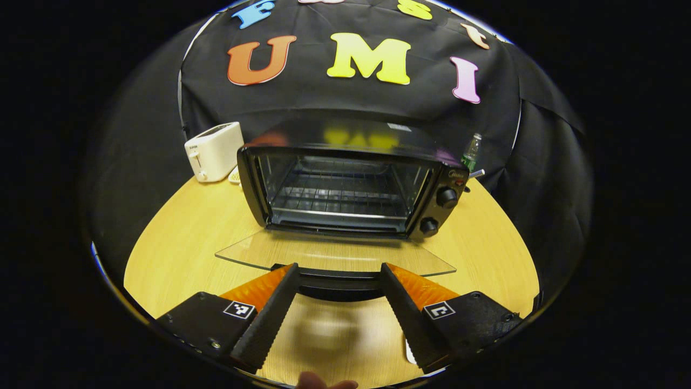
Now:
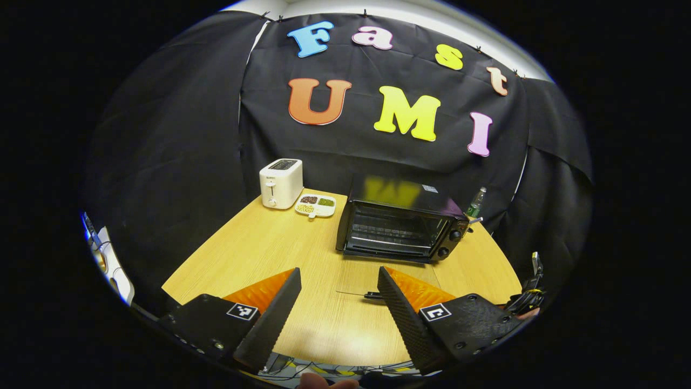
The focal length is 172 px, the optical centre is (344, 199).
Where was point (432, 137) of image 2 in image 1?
[405, 80]
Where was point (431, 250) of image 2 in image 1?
[409, 223]
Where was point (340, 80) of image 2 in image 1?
[284, 36]
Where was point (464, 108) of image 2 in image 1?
[441, 53]
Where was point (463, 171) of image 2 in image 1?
[450, 119]
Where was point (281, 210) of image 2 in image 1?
[214, 183]
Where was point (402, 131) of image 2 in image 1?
[365, 74]
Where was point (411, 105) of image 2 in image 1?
[373, 48]
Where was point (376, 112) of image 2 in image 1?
[328, 58]
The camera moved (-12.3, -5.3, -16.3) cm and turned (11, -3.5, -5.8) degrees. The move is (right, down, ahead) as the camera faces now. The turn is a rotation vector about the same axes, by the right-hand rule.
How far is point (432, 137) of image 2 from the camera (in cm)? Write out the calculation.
Same point in image 1: (405, 80)
Lens distortion: too large to triangulate
Depth ≈ 73.5 cm
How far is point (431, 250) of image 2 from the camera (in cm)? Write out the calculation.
Same point in image 1: (409, 223)
Lens distortion: too large to triangulate
Depth ≈ 41.7 cm
